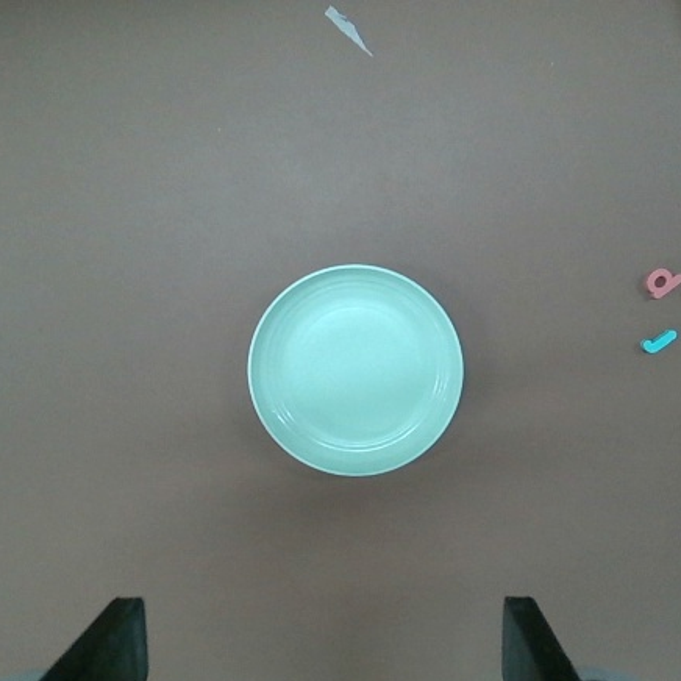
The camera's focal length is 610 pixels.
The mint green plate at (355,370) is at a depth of 22.7in.
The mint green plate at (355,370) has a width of 7.8in.
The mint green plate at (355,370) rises 0.8in from the table.
